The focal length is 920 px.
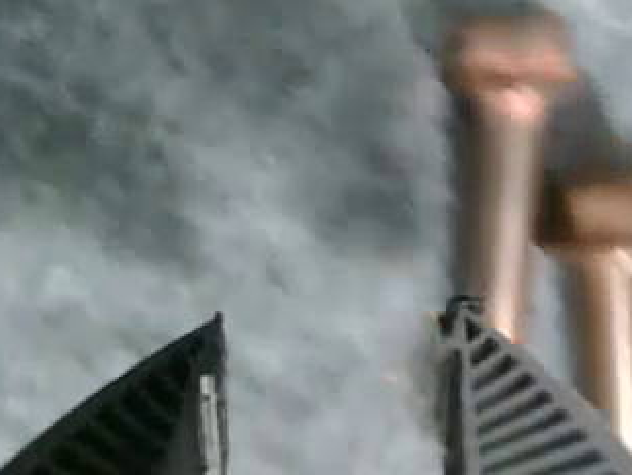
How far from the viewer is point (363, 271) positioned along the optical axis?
141 millimetres

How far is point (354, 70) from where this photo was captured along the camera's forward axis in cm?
13.5

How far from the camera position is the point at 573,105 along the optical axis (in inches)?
5.55

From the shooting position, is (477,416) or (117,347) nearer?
(477,416)

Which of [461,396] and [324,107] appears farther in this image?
[324,107]

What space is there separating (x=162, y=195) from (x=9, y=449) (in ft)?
0.15

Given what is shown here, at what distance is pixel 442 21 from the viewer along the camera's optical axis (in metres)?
0.14

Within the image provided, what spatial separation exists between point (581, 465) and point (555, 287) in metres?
0.05

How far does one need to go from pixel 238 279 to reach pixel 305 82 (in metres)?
0.03

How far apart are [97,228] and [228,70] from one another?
1.17 inches

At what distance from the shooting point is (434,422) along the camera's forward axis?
145 mm

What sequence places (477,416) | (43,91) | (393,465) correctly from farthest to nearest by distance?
(393,465), (43,91), (477,416)

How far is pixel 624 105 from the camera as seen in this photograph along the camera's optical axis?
14.2cm

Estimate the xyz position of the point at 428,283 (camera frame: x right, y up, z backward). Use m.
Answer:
(0.017, -0.007, -0.143)

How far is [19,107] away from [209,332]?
42 millimetres

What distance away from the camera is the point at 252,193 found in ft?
0.45

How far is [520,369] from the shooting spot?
0.11m

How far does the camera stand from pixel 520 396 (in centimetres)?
10.7

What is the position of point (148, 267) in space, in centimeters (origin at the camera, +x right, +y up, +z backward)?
(-2.5, -0.4, -13.6)

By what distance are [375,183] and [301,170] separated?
0.037 feet

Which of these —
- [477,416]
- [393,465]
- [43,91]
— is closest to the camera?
[477,416]

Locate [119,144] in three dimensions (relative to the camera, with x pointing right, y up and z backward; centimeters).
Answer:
(-2.8, 1.3, -13.1)

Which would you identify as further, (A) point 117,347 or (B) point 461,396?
(A) point 117,347
